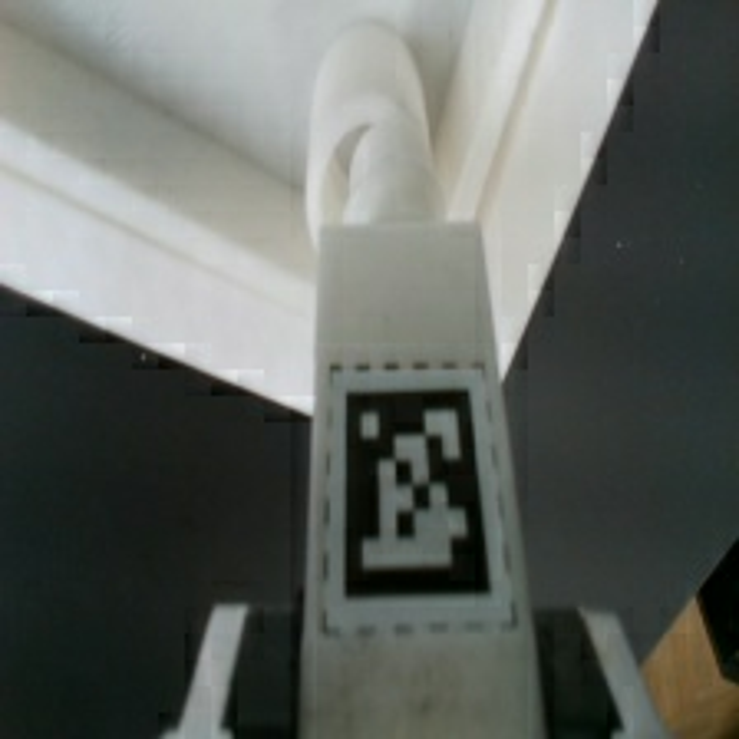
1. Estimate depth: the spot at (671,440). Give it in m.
Approx. 0.207 m
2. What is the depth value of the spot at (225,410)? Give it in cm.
Approx. 18.7 cm
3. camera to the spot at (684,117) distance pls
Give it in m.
Approx. 0.156 m
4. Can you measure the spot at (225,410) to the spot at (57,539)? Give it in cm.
Approx. 8.2 cm
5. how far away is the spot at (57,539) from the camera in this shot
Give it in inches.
Approx. 8.2 in
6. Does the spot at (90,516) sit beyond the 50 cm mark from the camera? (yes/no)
No
